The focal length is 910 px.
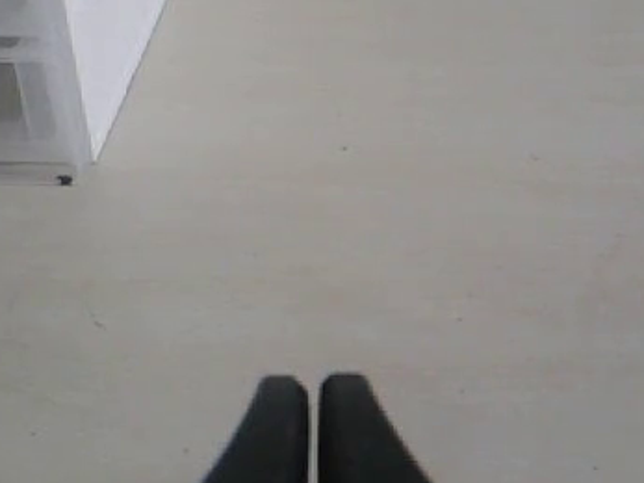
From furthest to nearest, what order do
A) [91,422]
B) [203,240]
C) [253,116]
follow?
[253,116], [203,240], [91,422]

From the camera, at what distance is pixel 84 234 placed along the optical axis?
0.441m

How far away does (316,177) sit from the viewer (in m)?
0.477

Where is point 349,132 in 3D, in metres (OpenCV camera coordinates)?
(0.016, -0.061, 0.511)

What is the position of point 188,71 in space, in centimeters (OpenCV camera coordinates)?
(-8.4, -10.7, 57.2)

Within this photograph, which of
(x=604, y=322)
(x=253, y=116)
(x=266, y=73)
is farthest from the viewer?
(x=266, y=73)

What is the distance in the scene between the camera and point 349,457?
95 millimetres

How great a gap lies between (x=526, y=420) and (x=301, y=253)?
5.21 inches

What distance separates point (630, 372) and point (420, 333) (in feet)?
0.274

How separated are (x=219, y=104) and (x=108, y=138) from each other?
6.9 cm

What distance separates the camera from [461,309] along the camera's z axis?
0.394 meters

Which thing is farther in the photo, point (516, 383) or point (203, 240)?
point (203, 240)

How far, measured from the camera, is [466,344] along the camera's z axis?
377 mm

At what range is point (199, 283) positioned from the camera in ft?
1.349

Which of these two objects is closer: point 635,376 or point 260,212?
point 635,376

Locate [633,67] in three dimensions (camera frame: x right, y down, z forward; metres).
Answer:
(0.193, -0.107, 0.562)

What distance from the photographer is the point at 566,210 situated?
0.449m

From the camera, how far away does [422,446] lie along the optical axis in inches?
13.29

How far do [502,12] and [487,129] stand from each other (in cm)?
15.8

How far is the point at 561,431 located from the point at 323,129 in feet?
0.772

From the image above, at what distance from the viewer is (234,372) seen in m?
0.369

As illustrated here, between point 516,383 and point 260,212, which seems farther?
point 260,212

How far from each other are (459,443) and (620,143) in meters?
0.230
